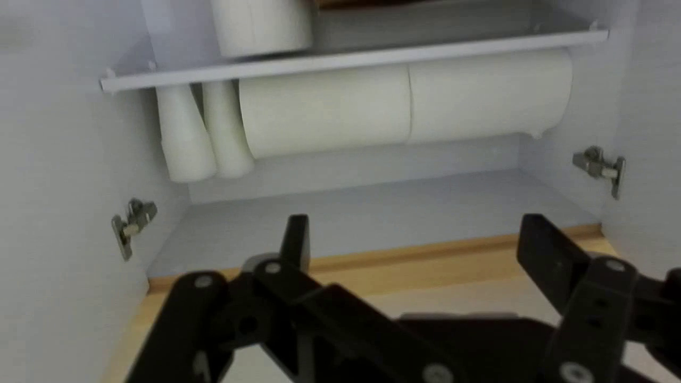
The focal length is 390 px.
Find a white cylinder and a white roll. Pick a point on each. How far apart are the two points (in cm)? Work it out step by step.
White cylinder: at (185, 141), depth: about 65.4 cm
White roll: at (337, 109), depth: about 64.5 cm
Offset in the image plane: about 25.9 cm
Depth offset = 65.4 - 64.5 = 0.9 cm
Total distance = sqrt(offset in the image plane^2 + depth offset^2) = sqrt(25.9^2 + 0.9^2) = 25.9 cm
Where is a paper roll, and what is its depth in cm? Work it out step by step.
Location: (263, 27)
Opposite edges: (215, 28), (311, 28)
Apparent span = 311 - 215 = 96 px
Real span: about 15.1 cm
Distance = focal length * real span / apparent span = 390 * 15.1 / 96 = 61.3 cm
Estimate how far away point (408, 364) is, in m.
0.072
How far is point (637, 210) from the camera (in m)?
0.553
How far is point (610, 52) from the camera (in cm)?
57.6
